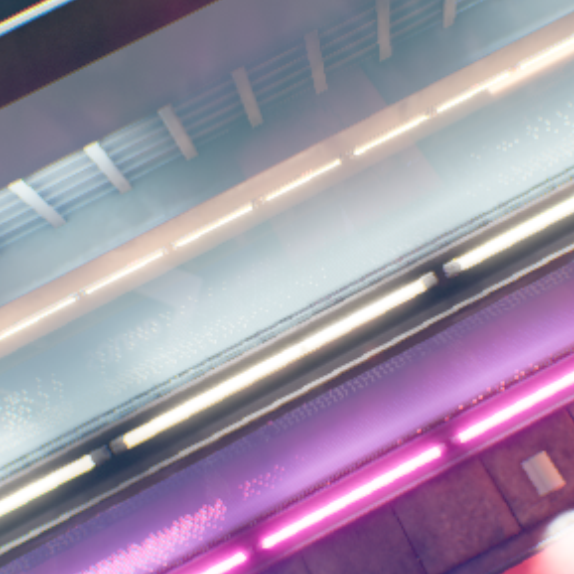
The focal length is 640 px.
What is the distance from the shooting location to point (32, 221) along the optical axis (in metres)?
15.3

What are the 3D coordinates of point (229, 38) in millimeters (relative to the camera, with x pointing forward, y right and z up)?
(11317, -979, 4343)

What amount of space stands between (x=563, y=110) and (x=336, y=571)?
31862mm

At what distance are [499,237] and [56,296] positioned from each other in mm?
13583

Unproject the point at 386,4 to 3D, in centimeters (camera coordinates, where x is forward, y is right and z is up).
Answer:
(1405, 222, 619)

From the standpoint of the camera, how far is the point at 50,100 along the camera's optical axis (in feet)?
35.4

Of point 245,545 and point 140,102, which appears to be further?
point 140,102

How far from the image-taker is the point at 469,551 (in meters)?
7.12

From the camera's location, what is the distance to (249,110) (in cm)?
1497

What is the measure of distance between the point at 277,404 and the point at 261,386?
25 cm

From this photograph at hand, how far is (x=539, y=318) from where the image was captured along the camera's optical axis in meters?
7.99

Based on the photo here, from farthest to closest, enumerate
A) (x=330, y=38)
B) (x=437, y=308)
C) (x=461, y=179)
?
(x=461, y=179), (x=330, y=38), (x=437, y=308)

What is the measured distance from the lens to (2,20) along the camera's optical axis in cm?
171

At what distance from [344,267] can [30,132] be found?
70.2 ft

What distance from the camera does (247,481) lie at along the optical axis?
26.0 ft

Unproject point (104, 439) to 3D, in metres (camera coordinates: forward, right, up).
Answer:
(4.24, -1.20, -1.02)

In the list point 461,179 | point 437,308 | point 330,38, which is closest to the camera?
point 437,308

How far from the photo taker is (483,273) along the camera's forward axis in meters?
4.18

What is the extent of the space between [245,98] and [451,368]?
29.5 ft

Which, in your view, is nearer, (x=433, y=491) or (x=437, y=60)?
(x=433, y=491)

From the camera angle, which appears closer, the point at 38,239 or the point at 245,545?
the point at 245,545

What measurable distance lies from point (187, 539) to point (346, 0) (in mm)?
9521

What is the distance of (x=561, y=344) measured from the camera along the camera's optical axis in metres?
7.82
